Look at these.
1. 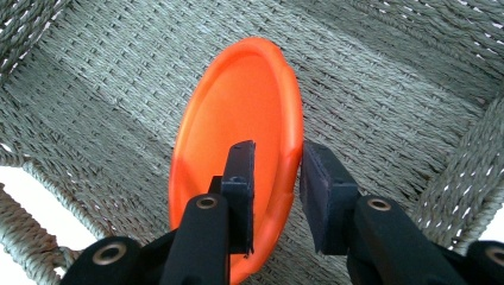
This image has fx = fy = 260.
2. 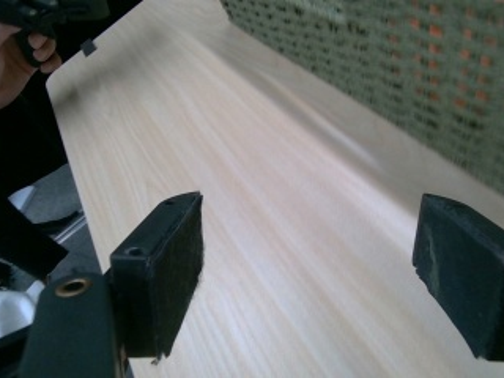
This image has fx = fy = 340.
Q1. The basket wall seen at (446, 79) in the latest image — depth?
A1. 16.4 cm

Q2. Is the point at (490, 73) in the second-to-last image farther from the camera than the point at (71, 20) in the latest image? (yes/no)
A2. No

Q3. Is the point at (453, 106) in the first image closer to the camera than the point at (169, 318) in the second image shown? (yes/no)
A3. No

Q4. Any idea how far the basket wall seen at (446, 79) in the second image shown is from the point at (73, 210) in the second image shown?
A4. 160.5 cm

